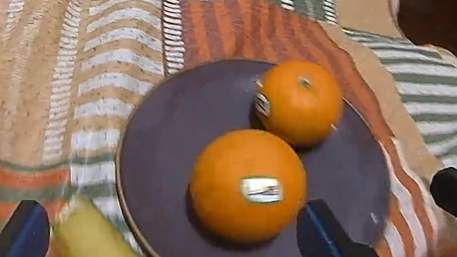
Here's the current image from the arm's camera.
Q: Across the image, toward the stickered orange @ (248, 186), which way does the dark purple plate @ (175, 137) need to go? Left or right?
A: right
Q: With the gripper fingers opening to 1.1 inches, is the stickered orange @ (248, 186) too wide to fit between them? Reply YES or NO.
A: YES
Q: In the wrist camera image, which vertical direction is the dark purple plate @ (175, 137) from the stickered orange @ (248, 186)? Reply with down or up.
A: up
